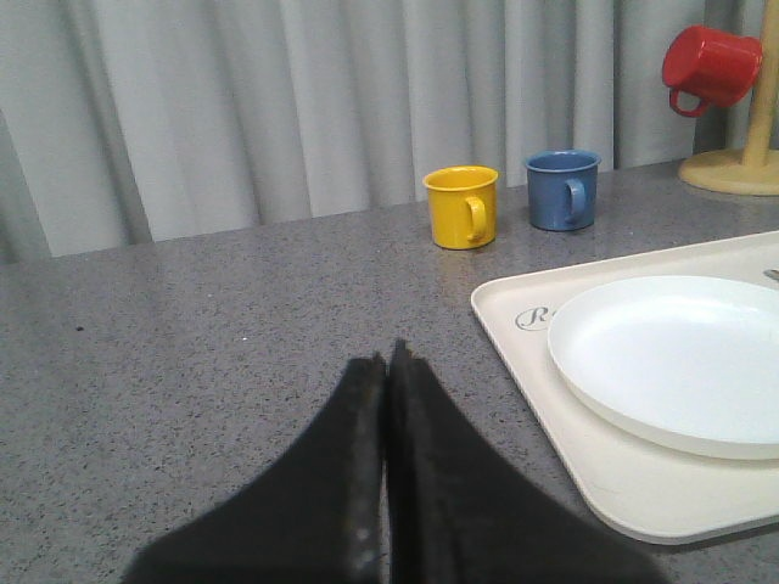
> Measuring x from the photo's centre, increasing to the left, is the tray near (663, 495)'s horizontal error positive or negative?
negative
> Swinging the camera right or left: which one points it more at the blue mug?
right
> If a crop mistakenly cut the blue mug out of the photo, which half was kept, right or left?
left
